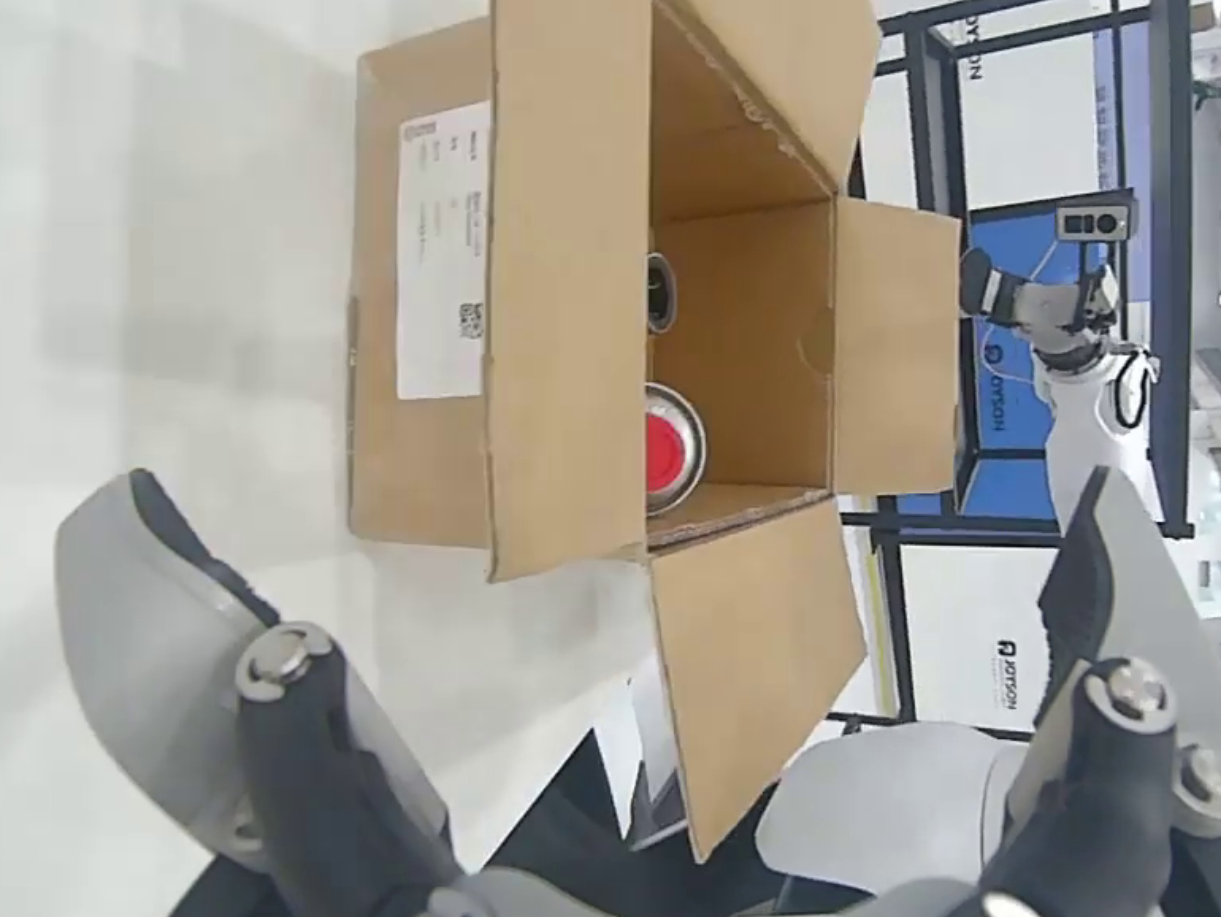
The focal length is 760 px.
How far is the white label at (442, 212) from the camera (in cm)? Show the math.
Actual size ≈ 13.0 cm
Opposite edges: (438, 396), (445, 109)
Size in the image = sqrt((445 - 438)^2 + (396 - 109)^2) = 287 px
Depth = focal length * actual size / size in the image = 760 * 13.0 / 287 = 34.4 cm
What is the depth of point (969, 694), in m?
3.607
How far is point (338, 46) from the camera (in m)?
0.345
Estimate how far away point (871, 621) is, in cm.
350.4
